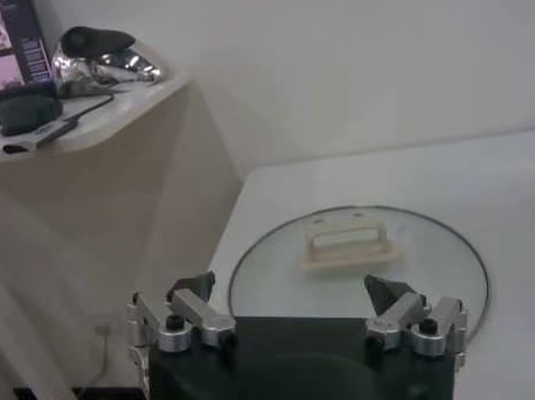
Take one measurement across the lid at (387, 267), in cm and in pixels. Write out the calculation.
Physical size ~ 28.4 cm
Edge pixels: (244, 255), (487, 276)
Size in the image = sqrt((487 - 244)**2 + (276 - 255)**2) = 244 px
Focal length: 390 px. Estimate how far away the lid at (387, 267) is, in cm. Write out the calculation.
Depth = focal length * physical size / size in the image = 390 * 28.4 / 244 = 45.4 cm
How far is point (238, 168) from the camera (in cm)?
78.6
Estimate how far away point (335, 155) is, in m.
0.74
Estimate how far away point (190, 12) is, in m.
0.66
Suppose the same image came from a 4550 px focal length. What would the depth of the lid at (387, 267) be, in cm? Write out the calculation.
Depth = focal length * physical size / size in the image = 4550 * 28.4 / 244 = 529.6 cm
